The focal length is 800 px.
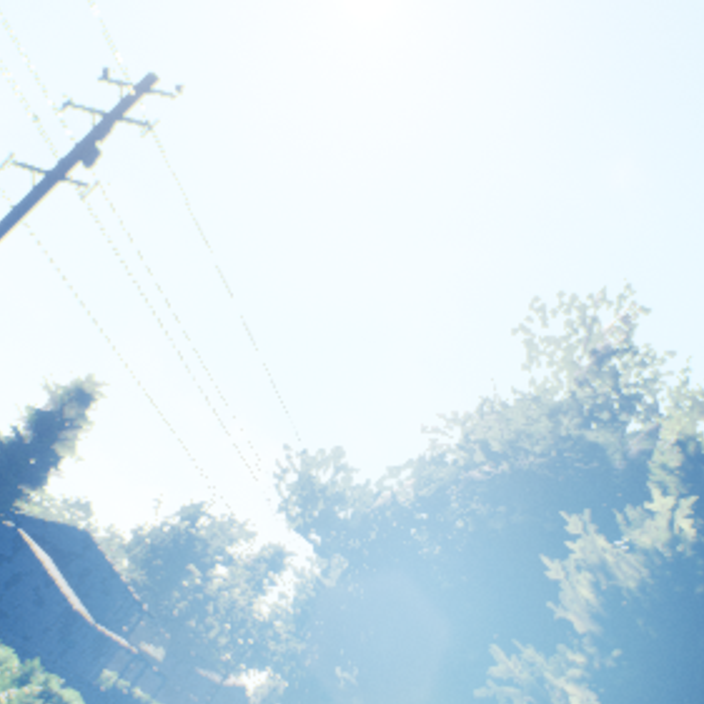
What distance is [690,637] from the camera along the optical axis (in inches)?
389

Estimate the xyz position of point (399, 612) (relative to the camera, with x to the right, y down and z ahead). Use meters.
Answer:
(1.54, 8.36, 24.31)

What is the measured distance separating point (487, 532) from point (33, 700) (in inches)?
631

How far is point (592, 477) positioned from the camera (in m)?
25.5

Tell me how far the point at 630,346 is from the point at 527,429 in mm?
4955

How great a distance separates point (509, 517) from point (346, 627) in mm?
10559

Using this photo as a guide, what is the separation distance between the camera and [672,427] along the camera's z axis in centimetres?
1204

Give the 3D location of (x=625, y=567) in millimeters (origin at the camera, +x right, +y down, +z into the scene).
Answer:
(3789, 3014, 10592)

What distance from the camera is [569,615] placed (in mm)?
10615

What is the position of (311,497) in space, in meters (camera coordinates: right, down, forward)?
(-1.49, 5.78, 30.39)

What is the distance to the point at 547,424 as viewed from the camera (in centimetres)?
2405

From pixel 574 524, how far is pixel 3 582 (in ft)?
159

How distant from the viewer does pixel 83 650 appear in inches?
2315

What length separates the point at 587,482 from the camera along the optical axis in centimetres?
2773

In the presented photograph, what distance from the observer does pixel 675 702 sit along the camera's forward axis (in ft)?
28.3

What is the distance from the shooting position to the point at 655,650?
994cm
